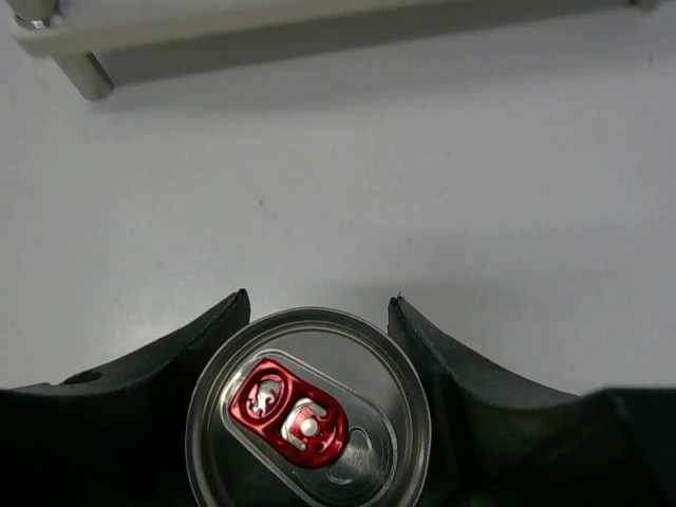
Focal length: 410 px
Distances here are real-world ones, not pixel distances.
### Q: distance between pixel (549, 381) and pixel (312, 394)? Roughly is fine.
About 8 in, straight-line.

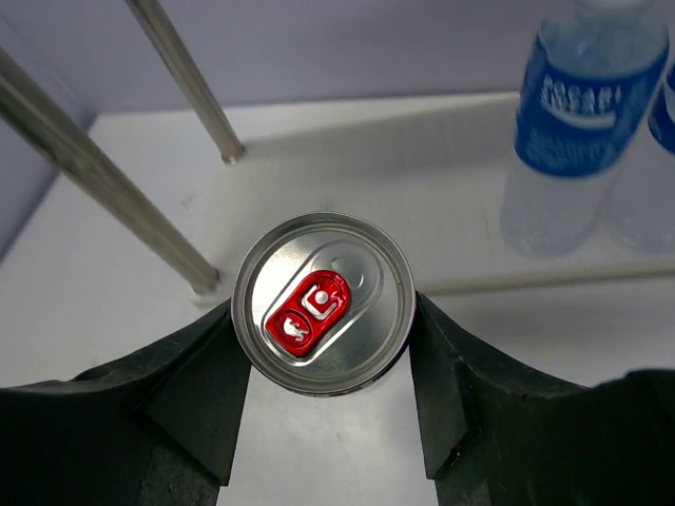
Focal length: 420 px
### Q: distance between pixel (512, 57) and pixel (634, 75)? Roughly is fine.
About 13 in, straight-line.

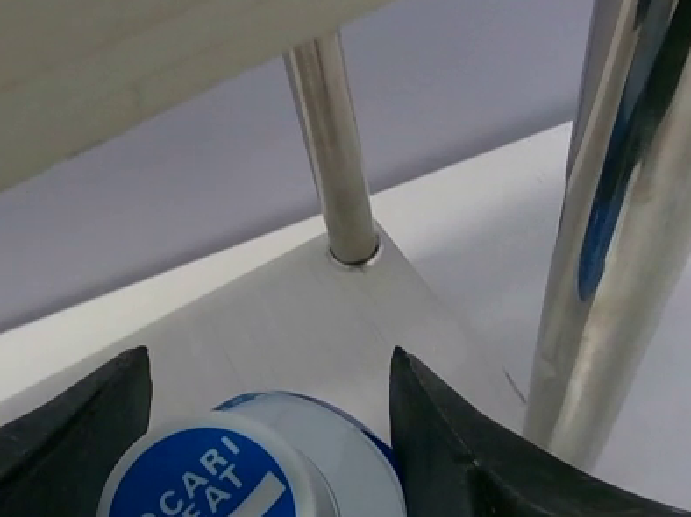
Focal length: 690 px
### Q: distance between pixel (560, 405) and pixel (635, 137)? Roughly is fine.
About 4 in, straight-line.

